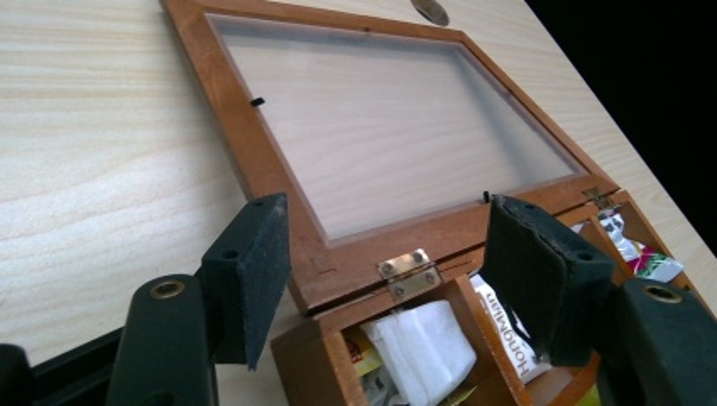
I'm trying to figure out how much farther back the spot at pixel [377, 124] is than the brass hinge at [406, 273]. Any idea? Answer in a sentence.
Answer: The extra depth of the spot at pixel [377, 124] over the brass hinge at [406, 273] is 11.1 centimeters.
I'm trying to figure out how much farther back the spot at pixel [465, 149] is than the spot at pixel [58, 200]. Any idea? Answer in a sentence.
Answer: The extra depth of the spot at pixel [465, 149] over the spot at pixel [58, 200] is 14.5 centimeters.
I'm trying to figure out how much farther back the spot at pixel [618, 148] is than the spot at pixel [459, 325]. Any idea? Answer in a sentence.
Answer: The extra depth of the spot at pixel [618, 148] over the spot at pixel [459, 325] is 29.1 centimeters.
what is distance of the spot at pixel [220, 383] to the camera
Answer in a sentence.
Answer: Relative to the camera, the spot at pixel [220, 383] sits at a depth of 13.5 centimeters.
